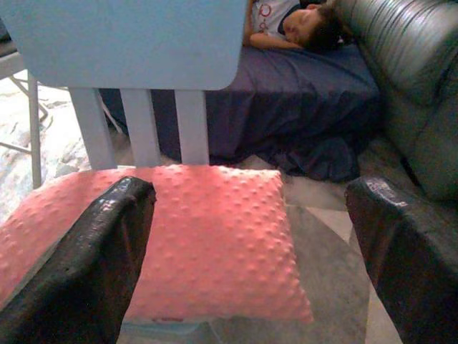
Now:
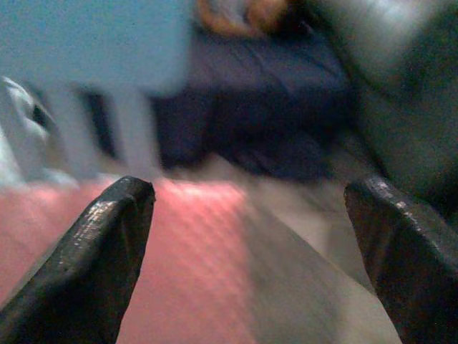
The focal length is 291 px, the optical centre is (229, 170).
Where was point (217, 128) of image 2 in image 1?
[255, 131]
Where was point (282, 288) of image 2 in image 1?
[313, 274]
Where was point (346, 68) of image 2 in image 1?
[377, 76]
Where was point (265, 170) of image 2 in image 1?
[298, 170]
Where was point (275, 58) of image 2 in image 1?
[310, 68]
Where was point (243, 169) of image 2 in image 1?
[278, 168]
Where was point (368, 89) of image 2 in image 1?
[398, 96]
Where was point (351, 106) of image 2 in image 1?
[381, 111]
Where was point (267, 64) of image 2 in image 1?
[302, 73]
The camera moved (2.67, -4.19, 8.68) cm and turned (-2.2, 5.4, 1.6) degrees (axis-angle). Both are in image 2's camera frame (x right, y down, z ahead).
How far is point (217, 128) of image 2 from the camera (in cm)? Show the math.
Match in image 1: (255, 131)
Lens distortion: small
Corrected for the turn = (255, 131) rotated by (2.2, -5.4, -1.6) degrees = (226, 119)
Disparity in x = 226 - 217 = 9 px, too small to triangulate
Estimated depth ≈ 83.8 cm
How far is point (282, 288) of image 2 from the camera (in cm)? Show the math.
Match in image 1: (313, 274)
Lens distortion: small
Corrected for the turn = (313, 274) rotated by (2.2, -5.4, -1.6) degrees = (286, 257)
Disparity in y = 257 - 288 = -31 px
Pixels from centre = 257 - 170 = 87 px
Depth = (focal length · move down - pixels from centre · move ahead) / disparity = (291 · (-4.19) - 87 · 8.68) / (-31) = (-1219.29 - 755.16) / (-31) = -1974.45 / (-31) = 63.7 cm
